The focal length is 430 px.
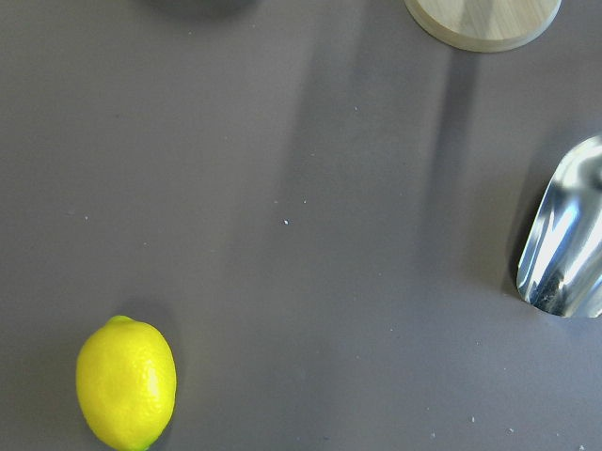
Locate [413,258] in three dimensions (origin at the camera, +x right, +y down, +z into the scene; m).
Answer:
(0.091, 0.028, 0.353)

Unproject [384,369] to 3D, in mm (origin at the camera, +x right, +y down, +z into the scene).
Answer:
(64, 112, 334)

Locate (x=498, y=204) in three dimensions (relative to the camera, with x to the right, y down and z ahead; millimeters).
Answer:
(165, -16, 363)

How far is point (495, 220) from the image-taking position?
1.180 feet

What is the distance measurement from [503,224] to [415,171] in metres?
0.084

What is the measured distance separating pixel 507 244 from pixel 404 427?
6.53 inches

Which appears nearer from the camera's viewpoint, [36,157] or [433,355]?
[433,355]

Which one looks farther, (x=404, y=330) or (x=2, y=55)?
(x=2, y=55)

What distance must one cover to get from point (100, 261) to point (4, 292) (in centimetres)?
8.0

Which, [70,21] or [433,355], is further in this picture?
[70,21]

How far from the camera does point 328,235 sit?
1.174 feet

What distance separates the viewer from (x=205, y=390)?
13.05 inches

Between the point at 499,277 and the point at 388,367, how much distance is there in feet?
0.377

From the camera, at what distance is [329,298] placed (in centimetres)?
34.6

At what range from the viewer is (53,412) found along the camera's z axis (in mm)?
328

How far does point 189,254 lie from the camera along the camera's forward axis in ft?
1.164

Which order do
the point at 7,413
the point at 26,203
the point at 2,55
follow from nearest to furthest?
the point at 7,413
the point at 26,203
the point at 2,55

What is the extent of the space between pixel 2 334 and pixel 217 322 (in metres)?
0.171

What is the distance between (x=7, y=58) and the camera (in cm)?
39.6

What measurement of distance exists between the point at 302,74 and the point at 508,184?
0.665ft

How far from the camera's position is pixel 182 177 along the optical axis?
0.370 m

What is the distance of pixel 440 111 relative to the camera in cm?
38.2

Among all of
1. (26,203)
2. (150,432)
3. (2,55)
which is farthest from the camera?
(2,55)
